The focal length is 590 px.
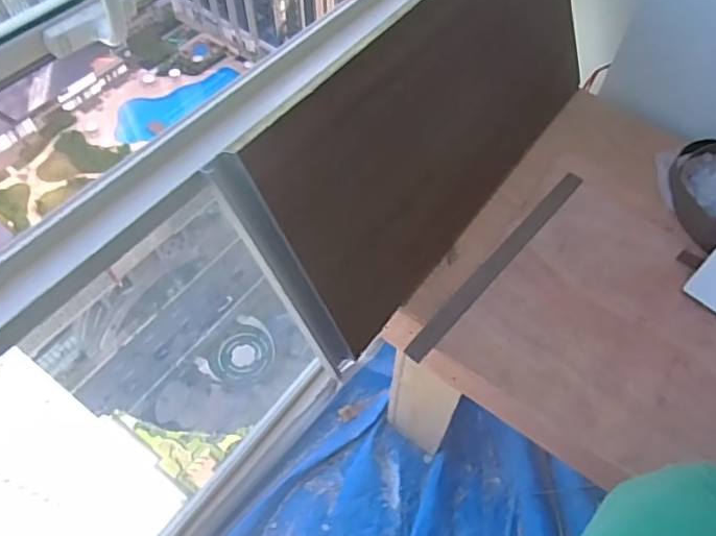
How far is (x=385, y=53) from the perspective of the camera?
708 mm

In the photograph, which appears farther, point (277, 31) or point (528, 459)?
point (528, 459)

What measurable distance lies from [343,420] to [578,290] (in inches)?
28.39

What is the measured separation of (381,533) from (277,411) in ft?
1.147

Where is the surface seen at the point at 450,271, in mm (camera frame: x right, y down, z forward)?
(142, 5, 891)

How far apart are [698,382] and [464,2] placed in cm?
62.1

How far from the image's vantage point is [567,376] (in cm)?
78.7

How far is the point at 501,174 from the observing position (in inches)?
38.58

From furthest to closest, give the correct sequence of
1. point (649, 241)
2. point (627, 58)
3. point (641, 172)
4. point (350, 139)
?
point (627, 58)
point (641, 172)
point (649, 241)
point (350, 139)

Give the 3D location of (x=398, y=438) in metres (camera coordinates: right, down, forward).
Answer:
(0.098, 0.401, 1.400)

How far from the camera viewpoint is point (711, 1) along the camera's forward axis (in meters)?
0.981

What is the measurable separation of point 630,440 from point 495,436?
2.210 feet

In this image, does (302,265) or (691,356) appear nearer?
(302,265)

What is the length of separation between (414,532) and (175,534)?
19.54 inches

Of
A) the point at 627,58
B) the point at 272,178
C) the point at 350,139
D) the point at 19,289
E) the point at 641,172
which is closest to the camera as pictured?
the point at 19,289

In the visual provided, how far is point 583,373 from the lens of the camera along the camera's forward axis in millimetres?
791

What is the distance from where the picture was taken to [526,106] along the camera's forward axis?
997 mm

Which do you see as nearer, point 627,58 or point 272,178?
point 272,178

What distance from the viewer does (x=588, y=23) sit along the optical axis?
112.0 centimetres

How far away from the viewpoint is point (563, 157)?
1.015m

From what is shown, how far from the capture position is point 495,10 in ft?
2.839

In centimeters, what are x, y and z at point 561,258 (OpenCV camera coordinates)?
(32.0, -1.6, 90.6)

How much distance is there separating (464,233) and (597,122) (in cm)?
38.2
